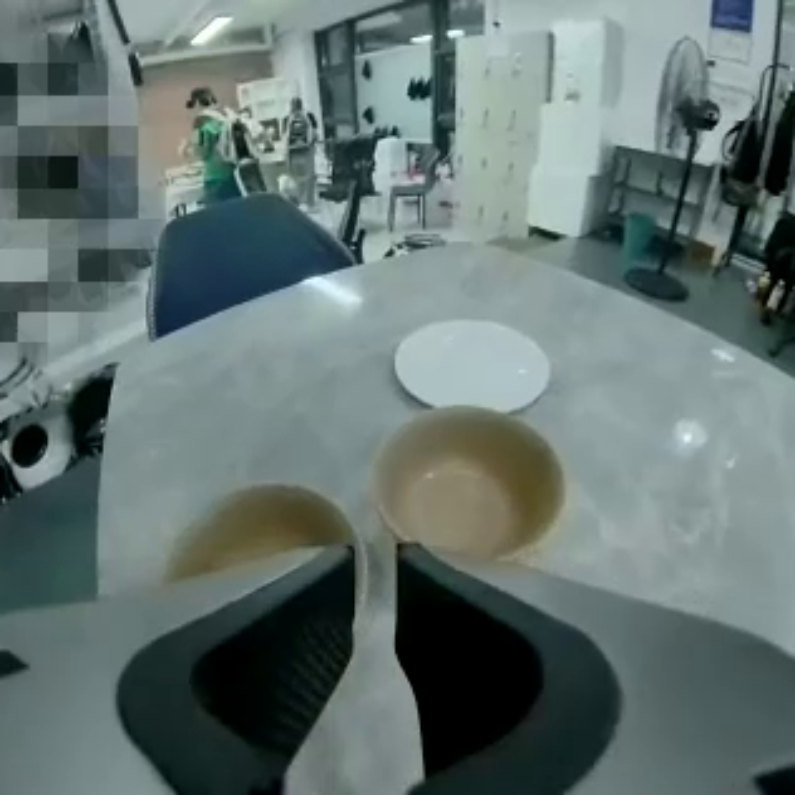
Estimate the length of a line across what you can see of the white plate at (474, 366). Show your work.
True size ≈ 15.2 cm
Edge pixels: (396, 357), (549, 372)
Apparent size = √((549 − 396)² + (372 − 357)²) = 154 px
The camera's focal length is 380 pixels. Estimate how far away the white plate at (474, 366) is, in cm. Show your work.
Depth = focal length × true size ÷ apparent size = 380 × 15.2 ÷ 154 = 37.5 cm
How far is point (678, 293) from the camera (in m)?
1.880
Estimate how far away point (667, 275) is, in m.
2.055
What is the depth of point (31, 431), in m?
1.228
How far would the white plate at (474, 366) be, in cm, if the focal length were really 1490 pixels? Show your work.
Depth = focal length × true size ÷ apparent size = 1490 × 15.2 ÷ 154 = 147.1 cm
